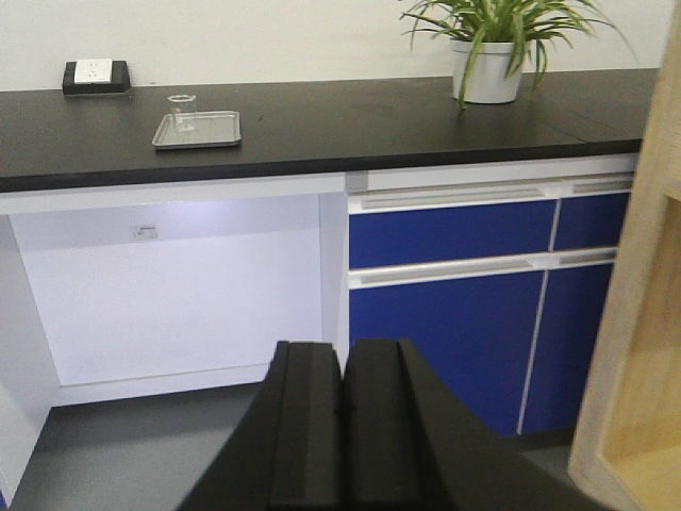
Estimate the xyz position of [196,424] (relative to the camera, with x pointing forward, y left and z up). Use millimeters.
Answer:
(1367, 369, -482)

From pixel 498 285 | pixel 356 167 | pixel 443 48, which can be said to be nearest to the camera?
pixel 356 167

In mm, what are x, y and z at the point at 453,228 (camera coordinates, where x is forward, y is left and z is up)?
(974, -211, 18)

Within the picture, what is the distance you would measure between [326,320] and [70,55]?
959 mm

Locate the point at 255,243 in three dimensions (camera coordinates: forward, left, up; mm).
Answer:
(1301, 207, -13)

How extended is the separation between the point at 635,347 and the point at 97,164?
39.02 inches

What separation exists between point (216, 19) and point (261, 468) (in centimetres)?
151.0

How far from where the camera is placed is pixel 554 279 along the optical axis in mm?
1063

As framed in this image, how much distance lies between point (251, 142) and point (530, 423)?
2.897ft

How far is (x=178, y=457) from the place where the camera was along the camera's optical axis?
1.27 meters

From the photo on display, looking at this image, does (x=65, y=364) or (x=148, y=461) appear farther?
(x=65, y=364)

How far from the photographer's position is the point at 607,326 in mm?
1009

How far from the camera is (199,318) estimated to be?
1.36 metres

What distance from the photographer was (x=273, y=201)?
49.74 inches

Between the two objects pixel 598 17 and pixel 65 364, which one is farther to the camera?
pixel 598 17

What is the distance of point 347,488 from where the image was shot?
0.243 ft

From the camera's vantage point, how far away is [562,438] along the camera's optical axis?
4.246 feet

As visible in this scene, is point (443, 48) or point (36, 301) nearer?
point (36, 301)

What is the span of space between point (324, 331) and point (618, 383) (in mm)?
687

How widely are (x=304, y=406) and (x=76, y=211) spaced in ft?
4.12

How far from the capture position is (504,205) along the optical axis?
3.197 feet

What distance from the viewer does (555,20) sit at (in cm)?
119.0

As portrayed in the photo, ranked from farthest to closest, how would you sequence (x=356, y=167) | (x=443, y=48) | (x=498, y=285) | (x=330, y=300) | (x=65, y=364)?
1. (x=443, y=48)
2. (x=65, y=364)
3. (x=330, y=300)
4. (x=498, y=285)
5. (x=356, y=167)
